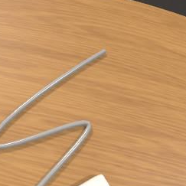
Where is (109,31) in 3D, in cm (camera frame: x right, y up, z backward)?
(1.8, 6.9, -27.7)

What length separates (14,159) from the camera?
20.0 cm

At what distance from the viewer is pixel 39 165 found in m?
0.200

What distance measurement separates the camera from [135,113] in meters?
0.233

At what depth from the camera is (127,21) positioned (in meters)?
0.288

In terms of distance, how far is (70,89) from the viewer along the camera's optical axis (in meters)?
0.237

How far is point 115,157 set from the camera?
0.692ft

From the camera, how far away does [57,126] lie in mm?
218

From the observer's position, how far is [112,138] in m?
0.219

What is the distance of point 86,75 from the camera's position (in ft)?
0.808
